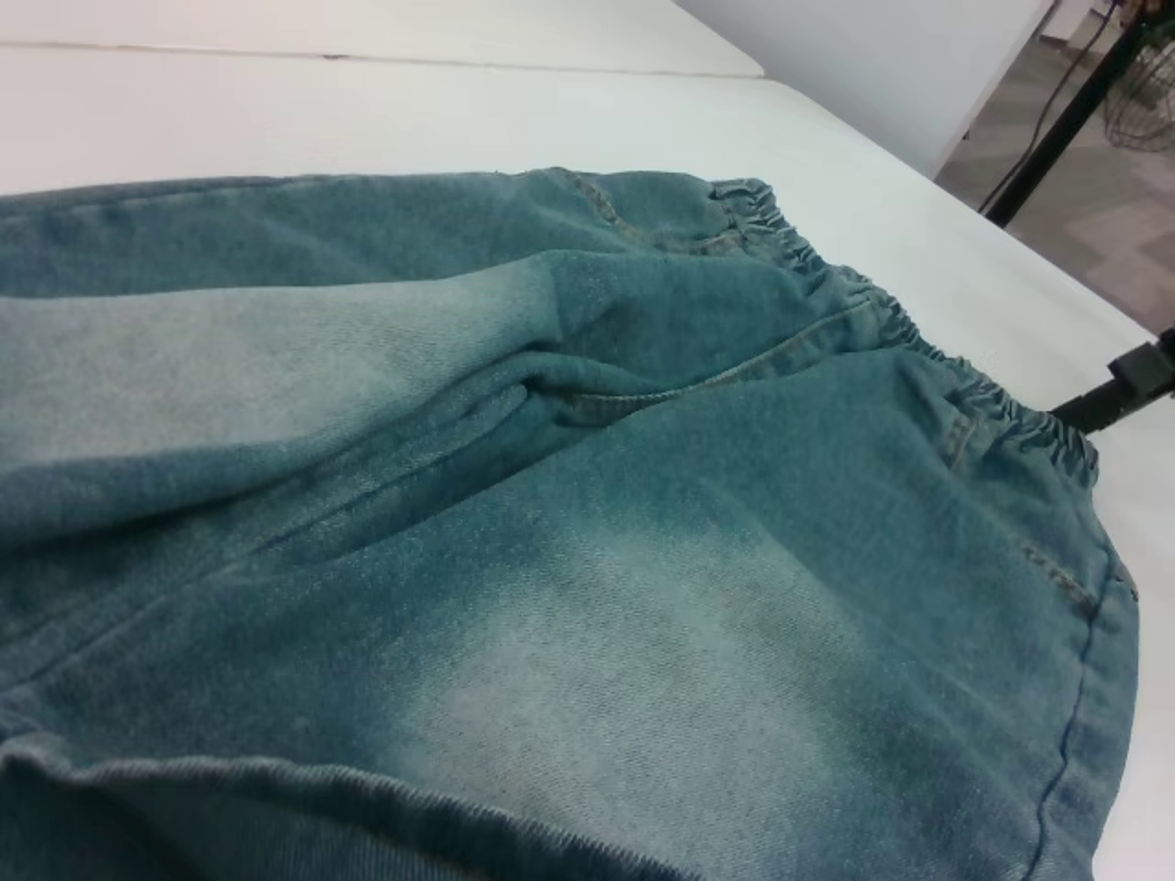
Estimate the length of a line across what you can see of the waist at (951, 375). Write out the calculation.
True size ≈ 22.0 cm
Edge pixels: (714, 188), (1090, 485)
Size in pixels = √((1090 - 714)² + (485 - 188)²) = 479 px
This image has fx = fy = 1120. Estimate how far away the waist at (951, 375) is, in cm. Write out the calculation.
Depth = focal length · true size / size in pixels = 1120 · 22.0 / 479 = 51.4 cm
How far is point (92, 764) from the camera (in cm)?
20.9
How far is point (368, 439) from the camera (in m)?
0.300
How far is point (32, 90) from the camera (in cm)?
40.2
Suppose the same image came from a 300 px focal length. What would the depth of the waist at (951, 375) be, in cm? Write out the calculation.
Depth = focal length · true size / size in pixels = 300 · 22.0 / 479 = 13.8 cm
